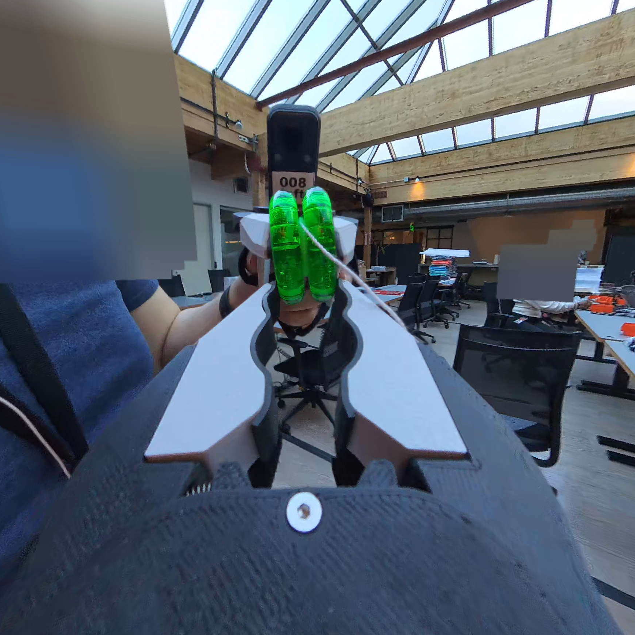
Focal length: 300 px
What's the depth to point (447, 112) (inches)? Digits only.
136.9
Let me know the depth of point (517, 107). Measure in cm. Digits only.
317.7
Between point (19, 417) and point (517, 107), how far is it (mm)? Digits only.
4471
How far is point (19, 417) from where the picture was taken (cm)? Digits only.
18.1
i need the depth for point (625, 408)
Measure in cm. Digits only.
267.1
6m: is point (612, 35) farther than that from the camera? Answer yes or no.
No.
